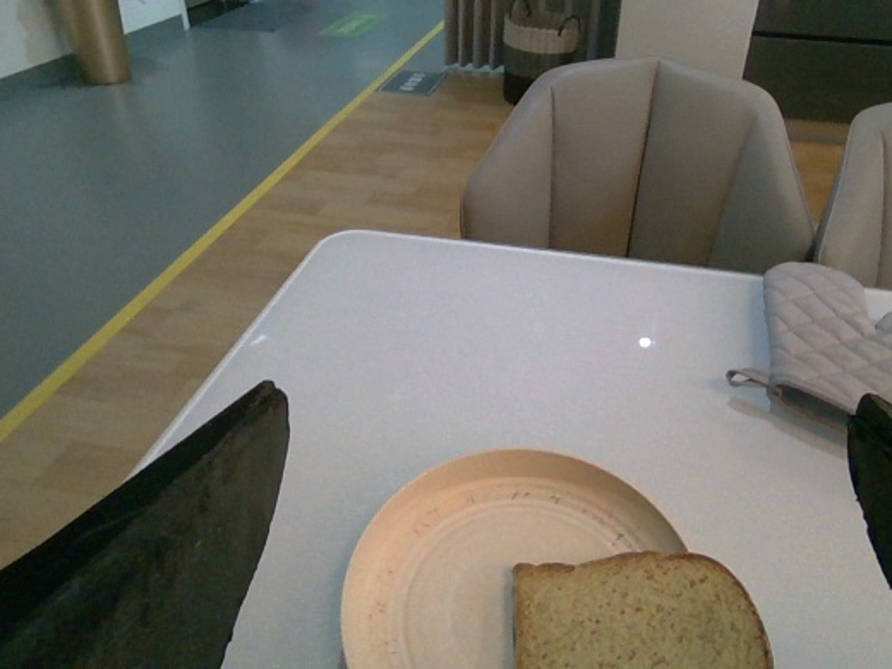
Query: The bread — how far ahead of the fingertips along the approach axis (m)?
Result: 0.159
Query: Side offset from my fingertips to the bread (m)?
Result: right by 0.071
Query: Check the wrist cam and decide if the hand goes up or down to aim at the bread.
Result: down
